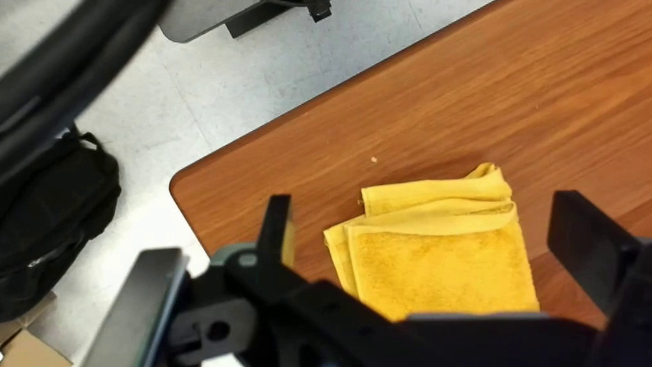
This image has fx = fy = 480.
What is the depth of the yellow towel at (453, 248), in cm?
48.3
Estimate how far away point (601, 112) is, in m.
0.47
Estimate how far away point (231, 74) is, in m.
1.13
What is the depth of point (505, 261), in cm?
48.3
